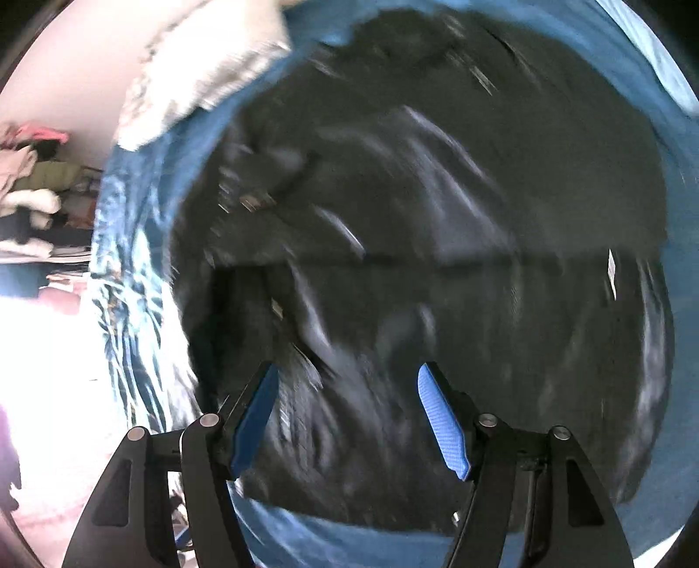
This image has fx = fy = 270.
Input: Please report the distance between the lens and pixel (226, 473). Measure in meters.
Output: 0.059m
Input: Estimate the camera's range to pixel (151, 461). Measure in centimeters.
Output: 5.4cm
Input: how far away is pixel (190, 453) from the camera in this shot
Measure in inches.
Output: 2.2in
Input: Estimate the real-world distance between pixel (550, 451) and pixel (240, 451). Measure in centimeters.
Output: 9.5cm
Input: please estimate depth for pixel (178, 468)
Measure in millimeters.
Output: 58mm
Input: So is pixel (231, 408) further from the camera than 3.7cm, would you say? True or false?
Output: true
